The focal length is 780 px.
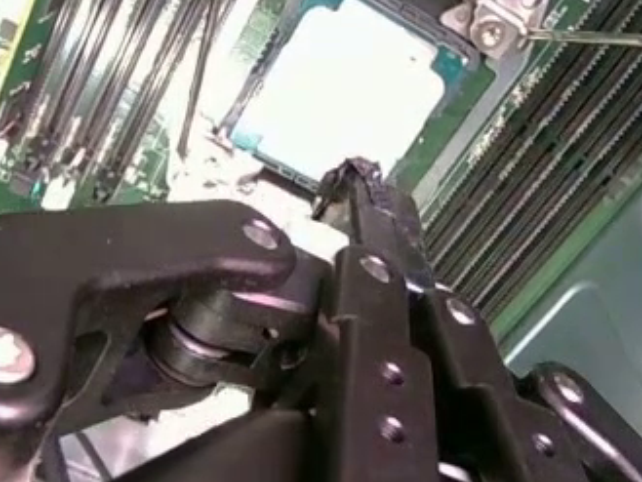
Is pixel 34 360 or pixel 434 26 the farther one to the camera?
pixel 434 26

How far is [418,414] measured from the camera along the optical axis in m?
0.09

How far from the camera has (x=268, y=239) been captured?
0.389 feet

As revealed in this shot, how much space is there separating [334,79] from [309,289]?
0.10 metres

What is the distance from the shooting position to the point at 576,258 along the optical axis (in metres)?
0.24

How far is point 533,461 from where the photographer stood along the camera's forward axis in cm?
9.2

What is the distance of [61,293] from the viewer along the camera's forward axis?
8.5 centimetres

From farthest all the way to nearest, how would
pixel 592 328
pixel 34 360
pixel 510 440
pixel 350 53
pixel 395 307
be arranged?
pixel 592 328 > pixel 350 53 > pixel 395 307 > pixel 510 440 > pixel 34 360

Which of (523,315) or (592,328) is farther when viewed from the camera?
(523,315)

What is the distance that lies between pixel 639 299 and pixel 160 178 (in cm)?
14.3

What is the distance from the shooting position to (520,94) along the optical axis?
0.721 ft

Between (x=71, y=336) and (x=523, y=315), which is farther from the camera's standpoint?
(x=523, y=315)

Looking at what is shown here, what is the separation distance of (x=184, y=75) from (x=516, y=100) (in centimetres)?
9.3

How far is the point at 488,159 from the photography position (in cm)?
22.7

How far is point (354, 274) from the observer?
0.393ft

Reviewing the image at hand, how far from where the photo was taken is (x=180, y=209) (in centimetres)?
11.3

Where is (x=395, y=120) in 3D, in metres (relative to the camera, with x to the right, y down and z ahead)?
(0.020, -0.033, 0.215)

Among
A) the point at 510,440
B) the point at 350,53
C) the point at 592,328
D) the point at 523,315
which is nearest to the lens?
the point at 510,440

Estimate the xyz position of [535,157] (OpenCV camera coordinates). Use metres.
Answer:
(0.062, -0.024, 0.227)

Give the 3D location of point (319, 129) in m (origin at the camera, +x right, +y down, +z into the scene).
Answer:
(-0.001, -0.031, 0.217)

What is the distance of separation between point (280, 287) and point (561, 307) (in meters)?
0.15

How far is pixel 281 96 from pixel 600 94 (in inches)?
3.48

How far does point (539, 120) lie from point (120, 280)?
0.16m
